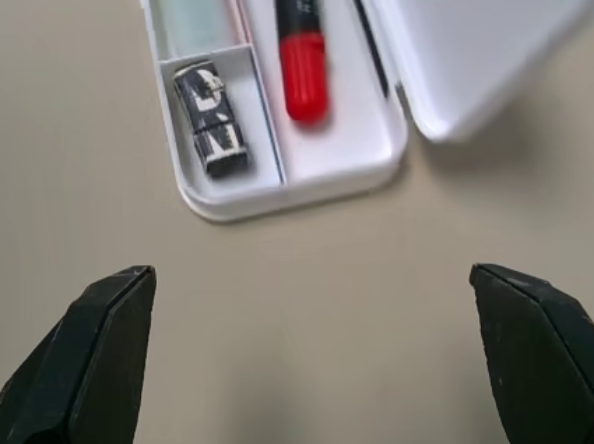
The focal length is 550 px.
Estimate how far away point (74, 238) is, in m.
0.201
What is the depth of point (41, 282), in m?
0.197
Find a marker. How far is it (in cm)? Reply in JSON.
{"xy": [302, 45], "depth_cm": 20.8}
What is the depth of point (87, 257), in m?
0.199
